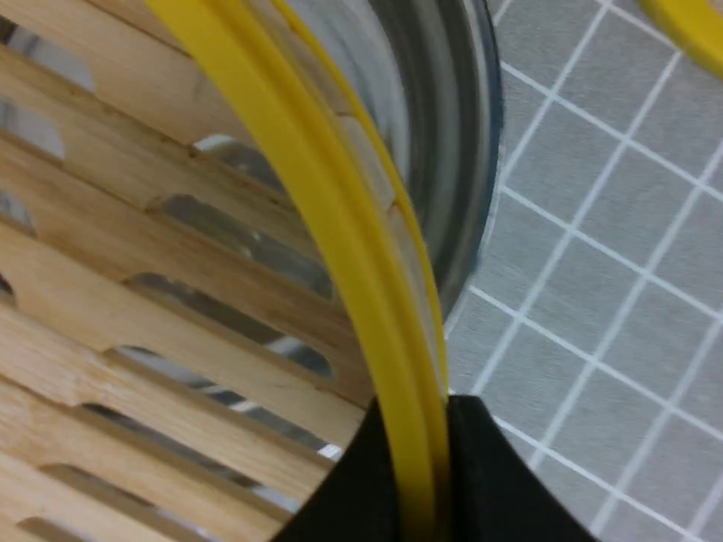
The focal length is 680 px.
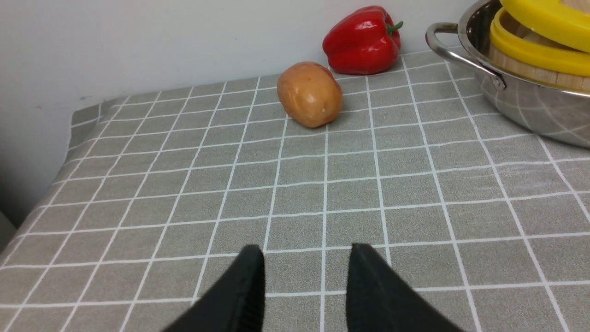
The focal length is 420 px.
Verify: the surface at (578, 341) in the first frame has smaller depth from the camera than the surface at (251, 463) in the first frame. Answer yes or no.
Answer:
no
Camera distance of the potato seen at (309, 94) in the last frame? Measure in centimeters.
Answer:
40.5 centimeters
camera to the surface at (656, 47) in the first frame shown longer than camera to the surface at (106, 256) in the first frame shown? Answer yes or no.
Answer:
yes
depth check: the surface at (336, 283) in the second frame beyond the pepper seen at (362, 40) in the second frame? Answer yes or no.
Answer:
no
